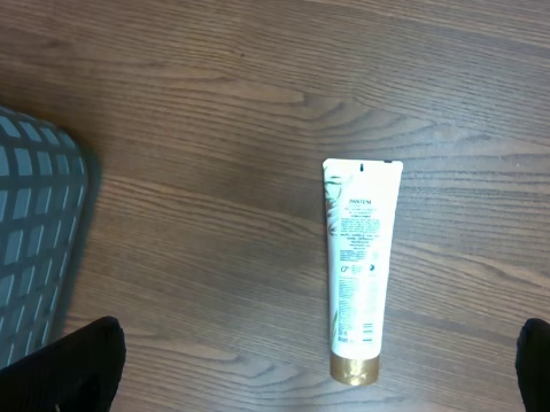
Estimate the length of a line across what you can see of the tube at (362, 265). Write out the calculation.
Real size ≈ 21.8 cm
Edges: (362, 160), (362, 385)
Size in pixels = 385 − 160 = 225 px
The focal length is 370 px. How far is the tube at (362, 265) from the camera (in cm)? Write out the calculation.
Depth = focal length × real size ÷ size in pixels = 370 × 21.8 ÷ 225 = 35.8 cm
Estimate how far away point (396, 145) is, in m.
0.372
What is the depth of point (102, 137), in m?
0.393
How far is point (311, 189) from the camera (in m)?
0.382
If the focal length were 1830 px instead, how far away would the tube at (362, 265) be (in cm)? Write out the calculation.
Depth = focal length × real size ÷ size in pixels = 1830 × 21.8 ÷ 225 = 177.3 cm
